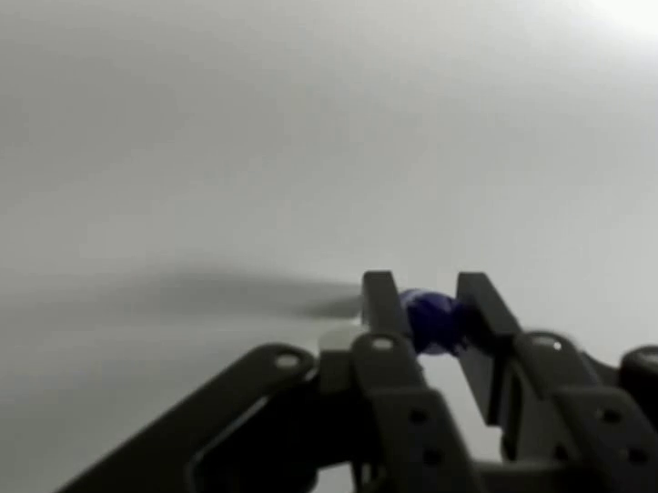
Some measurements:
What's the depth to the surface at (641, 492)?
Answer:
83 millimetres.
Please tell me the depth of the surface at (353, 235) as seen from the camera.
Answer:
255 millimetres.
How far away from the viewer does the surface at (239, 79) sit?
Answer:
209 millimetres.
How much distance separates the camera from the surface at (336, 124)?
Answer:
236 millimetres.
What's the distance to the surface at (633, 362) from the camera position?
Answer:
122 millimetres.
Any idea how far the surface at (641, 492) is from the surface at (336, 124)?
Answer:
173 millimetres.
